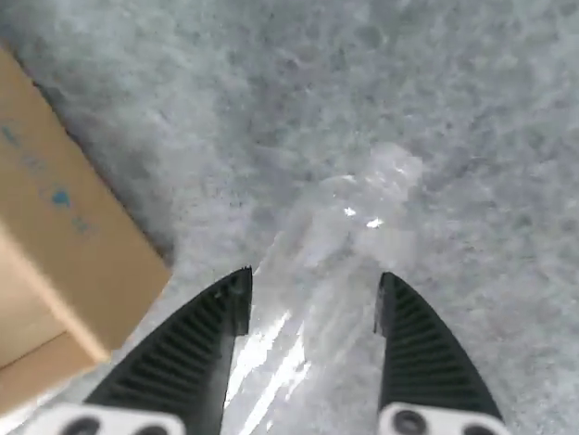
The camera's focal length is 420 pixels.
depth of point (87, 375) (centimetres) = 19.9
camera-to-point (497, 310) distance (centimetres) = 16.4
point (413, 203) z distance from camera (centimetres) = 15.3
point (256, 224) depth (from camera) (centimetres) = 16.3
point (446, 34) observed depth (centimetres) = 13.3
